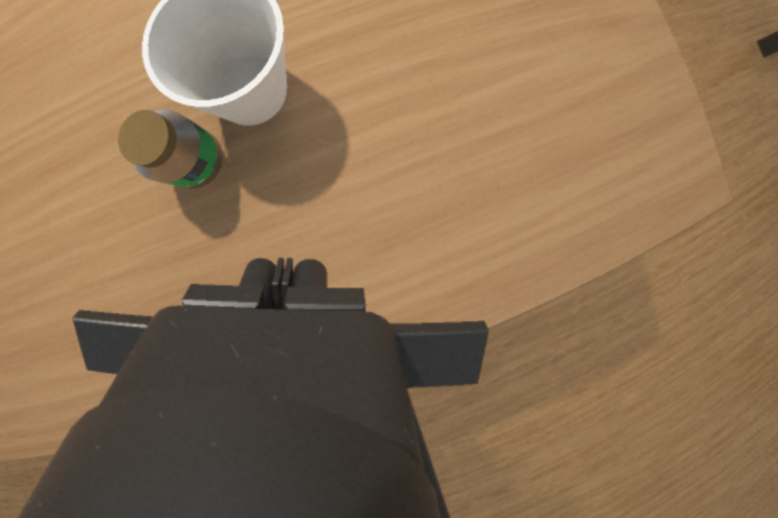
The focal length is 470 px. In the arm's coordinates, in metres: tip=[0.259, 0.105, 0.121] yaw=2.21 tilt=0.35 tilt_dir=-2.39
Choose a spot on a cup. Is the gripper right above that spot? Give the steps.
Cup: at (218, 47)
Spot straight below the gripper: (314, 255)
Offset right in the picture ≈ -0.062 m
Offset up in the picture ≈ 0.136 m
Picture right, in the arm's axes = (cos(yaw), sin(yaw)) = (cos(2.21), sin(2.21)) = (-0.597, 0.803)
Picture up, in the arm's axes = (-sin(yaw), cos(yaw)) = (-0.803, -0.597)
Move = offset right × picture right + offset up × picture up = -0.062 × (-0.597, 0.803) + 0.136 × (-0.803, -0.597) = (-0.072, -0.131) m
Target = tip + move = (0.259, 0.105) + (-0.072, -0.131) = (0.187, -0.026) m
Length of the move = √((-0.072)² + (-0.131)²) = 0.149 m
Lined up (within 0.02 m)? 0.149 ≥ 0.02, so no
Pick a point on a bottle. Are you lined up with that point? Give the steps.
Bottle: at (170, 149)
Spot straight below the gripper: (314, 255)
Offset right in the picture ≈ -0.072 m
Offset up in the picture ≈ 0.060 m
Picture right, in the arm's axes = (cos(yaw), sin(yaw)) = (cos(2.21), sin(2.21)) = (-0.597, 0.803)
Picture up, in the arm's axes = (-sin(yaw), cos(yaw)) = (-0.803, -0.597)
Move = offset right × picture right + offset up × picture up = -0.072 × (-0.597, 0.803) + 0.060 × (-0.803, -0.597) = (-0.005, -0.094) m
Target = tip + move = (0.259, 0.105) + (-0.005, -0.094) = (0.254, 0.011) m
Length of the move = √((-0.005)² + (-0.094)²) = 0.094 m
Lined up (within 0.02 m)? 0.094 ≥ 0.02, so no
